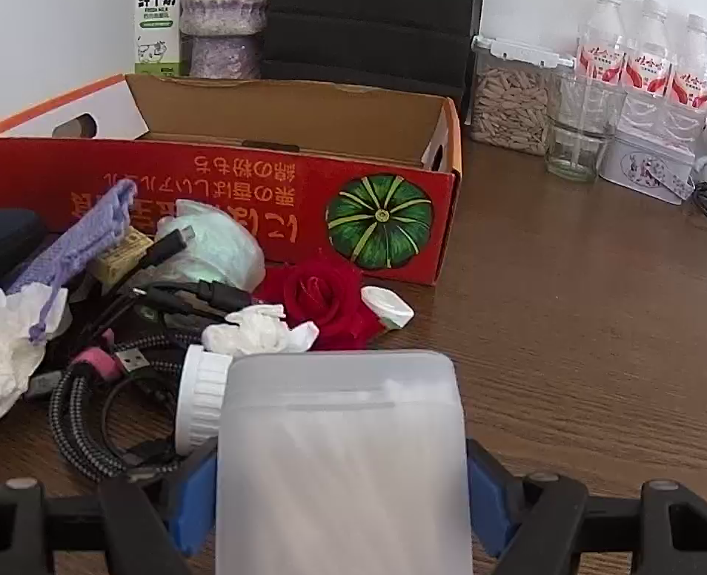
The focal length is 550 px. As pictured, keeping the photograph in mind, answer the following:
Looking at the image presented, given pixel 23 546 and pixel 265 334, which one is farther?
pixel 265 334

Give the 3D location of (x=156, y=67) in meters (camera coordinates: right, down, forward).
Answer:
(-0.283, -0.322, 0.722)

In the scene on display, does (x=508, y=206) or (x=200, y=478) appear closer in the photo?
(x=200, y=478)

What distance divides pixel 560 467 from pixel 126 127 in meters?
0.48

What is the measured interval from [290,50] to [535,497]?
65.3 cm

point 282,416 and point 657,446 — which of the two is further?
point 657,446

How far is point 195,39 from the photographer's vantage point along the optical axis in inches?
26.57

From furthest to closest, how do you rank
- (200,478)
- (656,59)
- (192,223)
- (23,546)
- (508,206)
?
(656,59) → (508,206) → (192,223) → (200,478) → (23,546)

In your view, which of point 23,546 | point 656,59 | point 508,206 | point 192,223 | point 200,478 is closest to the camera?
point 23,546

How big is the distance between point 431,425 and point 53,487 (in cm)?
14.8

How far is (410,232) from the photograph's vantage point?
0.31m

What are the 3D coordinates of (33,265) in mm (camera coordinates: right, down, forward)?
(-139, -11, 212)

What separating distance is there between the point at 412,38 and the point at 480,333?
0.43 m

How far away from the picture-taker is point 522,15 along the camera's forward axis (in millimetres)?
634

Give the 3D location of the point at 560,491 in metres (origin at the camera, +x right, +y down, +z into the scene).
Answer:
(0.036, 0.035, 0.087)

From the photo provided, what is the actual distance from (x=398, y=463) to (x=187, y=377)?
3.64 inches

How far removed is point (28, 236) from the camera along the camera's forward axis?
256mm

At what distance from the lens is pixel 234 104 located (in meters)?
0.51

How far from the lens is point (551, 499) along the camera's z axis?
84mm

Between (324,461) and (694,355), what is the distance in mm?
280

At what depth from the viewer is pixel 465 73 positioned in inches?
23.20

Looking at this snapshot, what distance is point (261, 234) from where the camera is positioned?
32.2 centimetres

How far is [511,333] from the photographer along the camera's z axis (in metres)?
0.29
